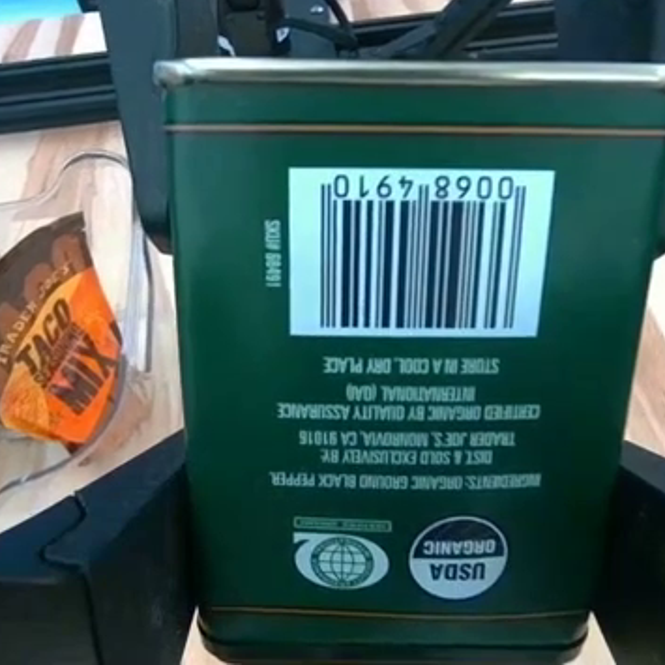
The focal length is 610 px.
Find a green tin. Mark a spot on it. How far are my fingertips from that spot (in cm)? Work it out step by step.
Where the fingertips would meet: at (391, 439), depth ≈ 11.0 cm
Green tin: at (416, 199), depth ≈ 6.5 cm
Forward = object depth - fingertip depth = 6.5 - 11.0 = -4.5 cm
Right of the fingertips ≈ -0.1 cm
Down from the fingertips ≈ -3.3 cm
Total distance = sqrt(forward^2 + right^2 + down^2) = sqrt((-4.5)^2 + (-0.1)^2 + (-3.3)^2) = 5.6 cm
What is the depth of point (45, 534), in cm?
6.4
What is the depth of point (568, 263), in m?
0.067
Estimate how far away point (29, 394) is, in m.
0.253
